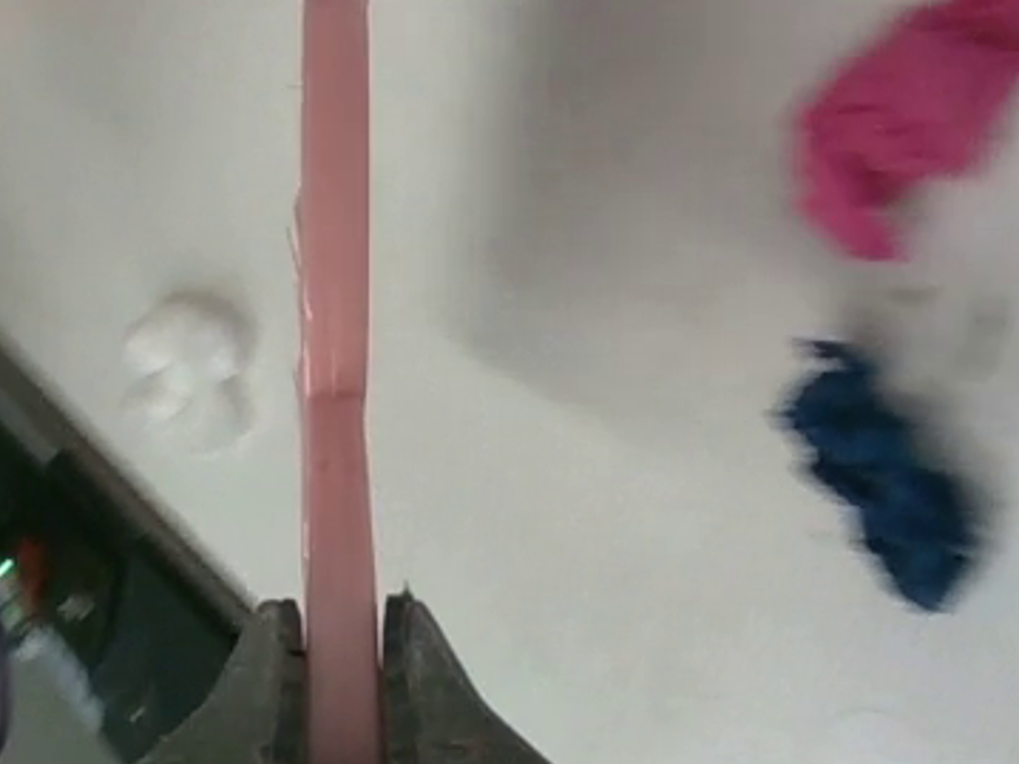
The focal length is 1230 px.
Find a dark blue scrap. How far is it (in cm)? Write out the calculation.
Location: (915, 515)
Edges: (812, 377), (961, 581)
Span in the image = √((961 - 812)² + (581 - 377)²) = 253 px
True span ≈ 5.2 cm
Depth = focal length · true span / span in the image = 1230 · 5.2 / 253 = 25.3 cm
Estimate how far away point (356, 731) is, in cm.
10.9
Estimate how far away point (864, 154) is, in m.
0.235
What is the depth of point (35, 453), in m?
0.562
